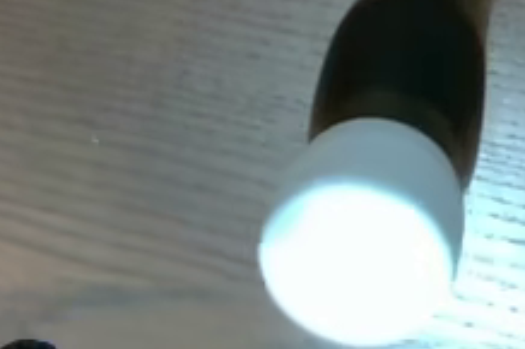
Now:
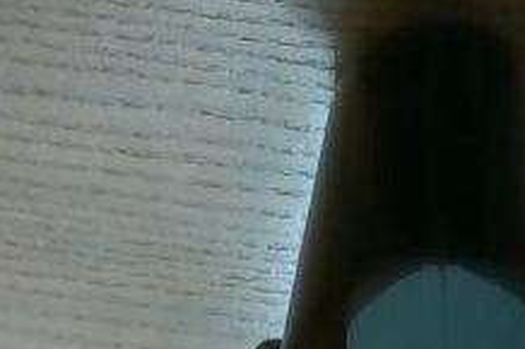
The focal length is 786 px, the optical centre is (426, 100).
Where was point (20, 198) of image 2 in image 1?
[205, 58]
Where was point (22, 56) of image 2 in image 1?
out of view
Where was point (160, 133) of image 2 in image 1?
[297, 16]
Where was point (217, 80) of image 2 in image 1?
out of view
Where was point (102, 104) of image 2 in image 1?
out of view
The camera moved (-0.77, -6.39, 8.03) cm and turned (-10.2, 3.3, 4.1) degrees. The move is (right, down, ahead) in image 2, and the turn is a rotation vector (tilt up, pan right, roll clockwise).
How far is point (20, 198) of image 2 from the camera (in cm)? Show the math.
In image 1: (205, 58)
Lens distortion: small
With the camera's turn undone = (205, 58) rotated by (10.2, -3.3, -4.1) degrees = (141, -69)
Parallax in y = -69 - 198 = -267 px
Pixels from centre = -69 - 100 = -169 px
Depth = (focal length · move down - pixels from centre · move ahead) / parallax = (786 · (-6.39) - (-169) · 8.03) / (-267) = (-5022.54 - (-1357.07)) / (-267) = -3665.47 / (-267) = 13.7 cm
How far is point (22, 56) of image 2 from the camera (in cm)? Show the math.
In image 1: out of view, so can't triangulate
Depth by eye ≈ 12.1 cm
